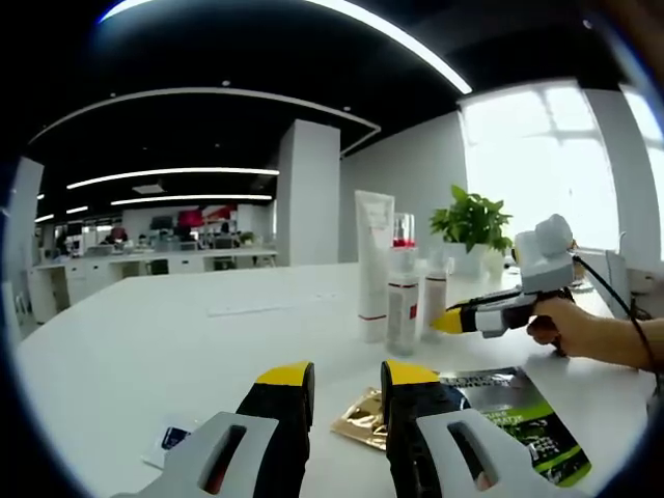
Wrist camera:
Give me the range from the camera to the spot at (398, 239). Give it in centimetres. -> 28.8 cm
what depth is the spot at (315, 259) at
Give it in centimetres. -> 281.3 cm
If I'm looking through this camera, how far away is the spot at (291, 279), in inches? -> 25.4 in
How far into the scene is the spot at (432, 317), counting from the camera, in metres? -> 0.248 m
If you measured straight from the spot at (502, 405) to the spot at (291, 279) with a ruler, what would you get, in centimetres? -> 60.7 cm
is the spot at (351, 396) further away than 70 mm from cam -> yep
